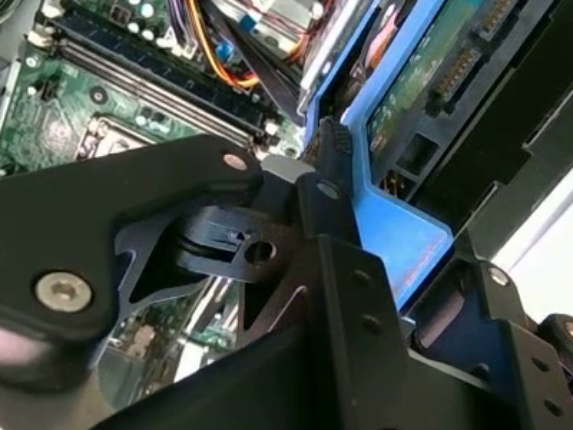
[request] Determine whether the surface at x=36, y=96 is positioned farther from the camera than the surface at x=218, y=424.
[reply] yes
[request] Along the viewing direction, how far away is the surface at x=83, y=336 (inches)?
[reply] 2.7
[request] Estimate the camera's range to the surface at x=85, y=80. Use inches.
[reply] 14.7
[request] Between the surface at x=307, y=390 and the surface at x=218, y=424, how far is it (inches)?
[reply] 0.6
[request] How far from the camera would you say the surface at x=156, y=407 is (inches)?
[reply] 2.7
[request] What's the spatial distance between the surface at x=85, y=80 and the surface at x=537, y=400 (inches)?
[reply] 13.9
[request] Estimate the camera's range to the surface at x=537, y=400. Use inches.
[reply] 3.3
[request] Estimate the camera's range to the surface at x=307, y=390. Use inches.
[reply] 3.0
